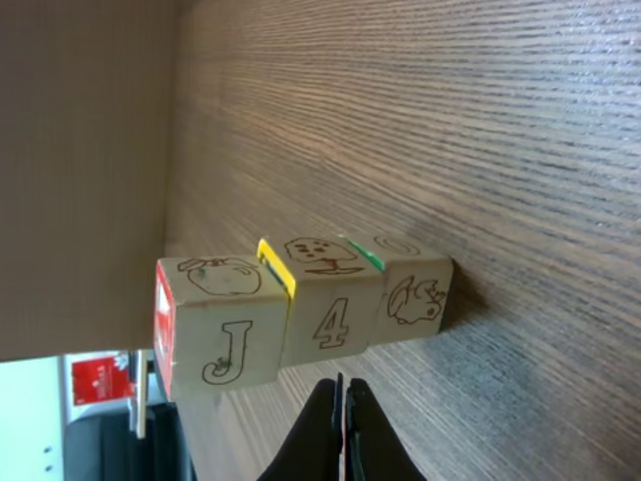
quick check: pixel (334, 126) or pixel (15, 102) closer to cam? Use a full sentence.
When pixel (334, 126) and pixel (15, 102) are compared by distance to the camera, the closer is pixel (334, 126).
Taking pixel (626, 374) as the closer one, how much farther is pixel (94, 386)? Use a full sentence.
Relative to pixel (626, 374), pixel (94, 386) is further back by 159.3 centimeters.
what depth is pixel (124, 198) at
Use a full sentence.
Pixel (124, 198) appears at a camera distance of 62.7 centimeters.
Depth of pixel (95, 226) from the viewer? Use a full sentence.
Pixel (95, 226) is at a depth of 62.1 centimeters.
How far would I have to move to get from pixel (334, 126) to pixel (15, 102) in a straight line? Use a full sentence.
The vector from pixel (334, 126) to pixel (15, 102) has a length of 51.3 centimeters.
